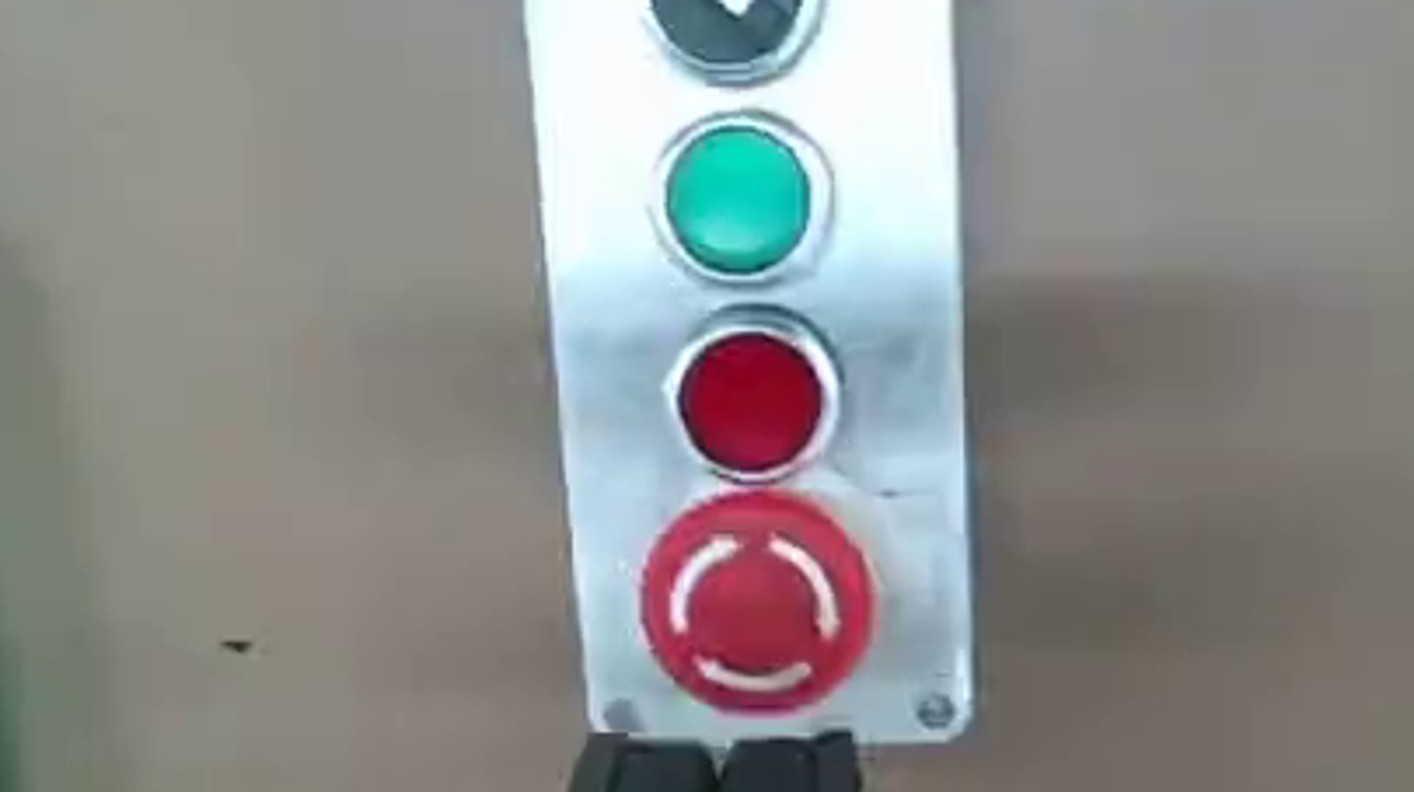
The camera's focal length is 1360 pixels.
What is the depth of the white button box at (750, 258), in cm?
23.1
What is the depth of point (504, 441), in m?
0.31
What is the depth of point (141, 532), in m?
0.32
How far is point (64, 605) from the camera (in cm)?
32.6
